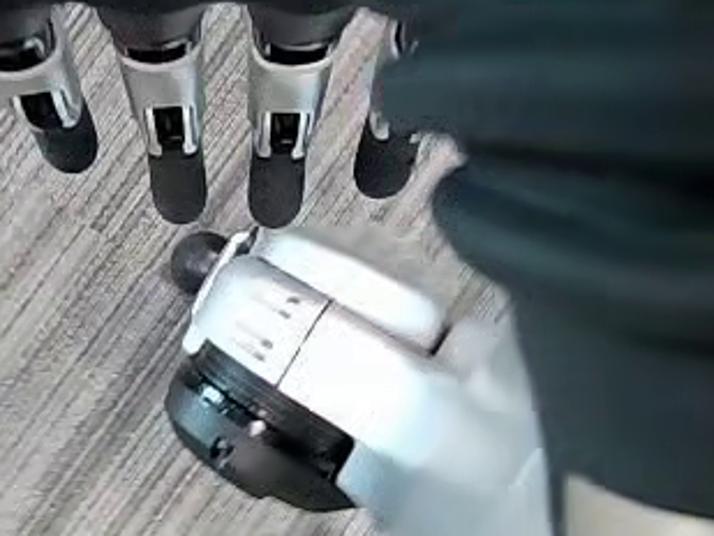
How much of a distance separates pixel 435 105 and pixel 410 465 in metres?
0.18

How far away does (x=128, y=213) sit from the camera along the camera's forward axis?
0.54 m

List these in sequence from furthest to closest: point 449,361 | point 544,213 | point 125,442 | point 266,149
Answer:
point 125,442 > point 449,361 > point 266,149 > point 544,213

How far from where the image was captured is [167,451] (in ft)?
1.70

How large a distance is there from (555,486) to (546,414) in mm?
11

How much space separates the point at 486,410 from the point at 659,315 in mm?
168

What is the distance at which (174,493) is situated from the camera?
517mm

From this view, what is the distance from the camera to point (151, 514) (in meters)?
0.51

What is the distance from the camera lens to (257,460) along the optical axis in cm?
25.0

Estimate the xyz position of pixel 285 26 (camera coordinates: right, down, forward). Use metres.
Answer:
(-0.013, -0.044, 0.133)

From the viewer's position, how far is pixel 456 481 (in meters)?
0.21

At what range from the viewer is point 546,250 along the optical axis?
7.0cm

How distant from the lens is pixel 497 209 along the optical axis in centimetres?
7.4

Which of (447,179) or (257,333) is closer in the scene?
(447,179)

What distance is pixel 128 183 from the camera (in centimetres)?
53.9

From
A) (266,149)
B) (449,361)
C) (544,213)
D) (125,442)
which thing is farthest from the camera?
(125,442)

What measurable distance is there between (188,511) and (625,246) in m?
0.51

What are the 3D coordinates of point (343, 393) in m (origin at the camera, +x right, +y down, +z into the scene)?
(-0.005, 0.043, 0.246)

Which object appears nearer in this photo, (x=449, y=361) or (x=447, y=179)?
(x=447, y=179)

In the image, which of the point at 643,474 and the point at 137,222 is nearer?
the point at 643,474

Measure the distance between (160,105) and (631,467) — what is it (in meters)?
0.14

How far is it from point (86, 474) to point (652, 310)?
1.706 ft

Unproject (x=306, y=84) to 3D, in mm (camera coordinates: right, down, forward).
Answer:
(-12, -41, 165)
